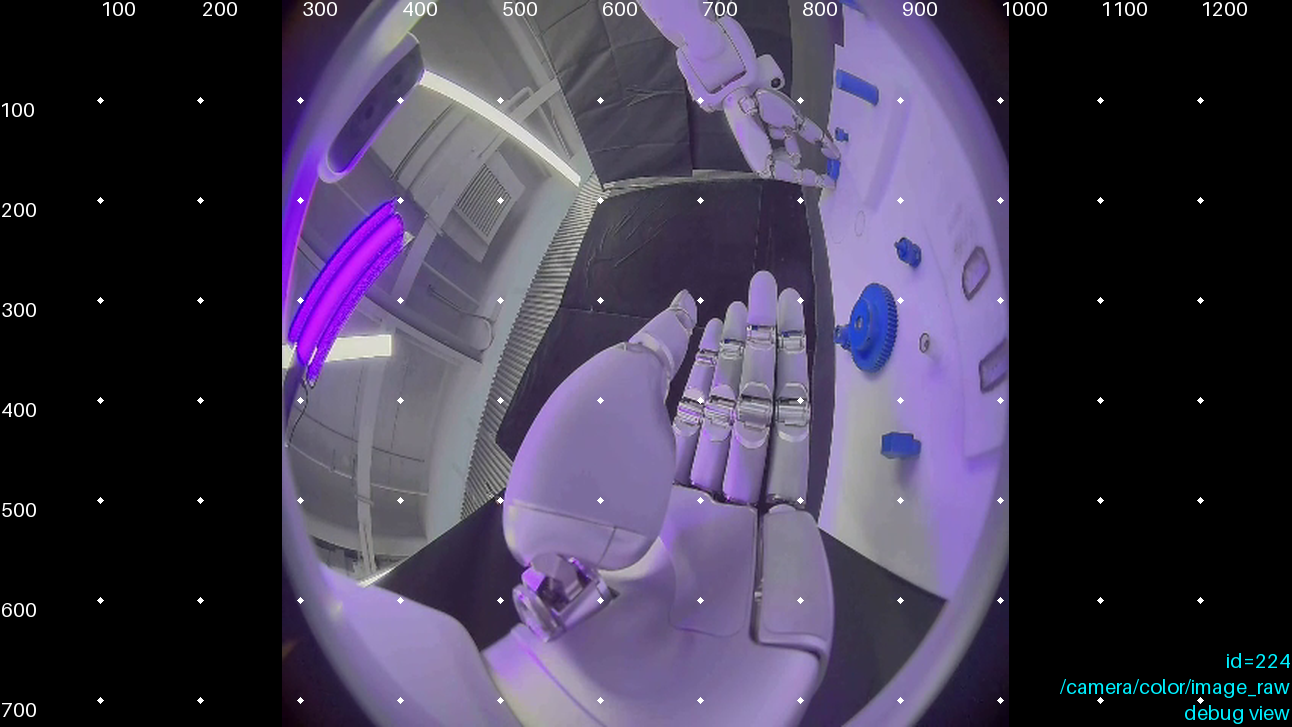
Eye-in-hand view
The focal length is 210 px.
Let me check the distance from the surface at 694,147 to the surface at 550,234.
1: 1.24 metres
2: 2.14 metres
1
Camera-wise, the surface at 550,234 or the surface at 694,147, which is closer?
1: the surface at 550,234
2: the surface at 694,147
2
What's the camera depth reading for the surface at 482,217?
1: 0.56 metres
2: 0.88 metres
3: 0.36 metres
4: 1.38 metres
4
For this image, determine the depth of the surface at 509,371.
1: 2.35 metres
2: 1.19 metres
2
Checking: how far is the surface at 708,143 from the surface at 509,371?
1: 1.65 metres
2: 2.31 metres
1
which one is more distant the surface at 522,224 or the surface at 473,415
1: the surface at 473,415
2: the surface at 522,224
2
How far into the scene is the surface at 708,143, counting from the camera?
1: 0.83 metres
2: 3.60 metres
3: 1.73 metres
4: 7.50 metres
1
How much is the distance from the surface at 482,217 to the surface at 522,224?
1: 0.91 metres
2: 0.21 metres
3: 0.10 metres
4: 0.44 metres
4
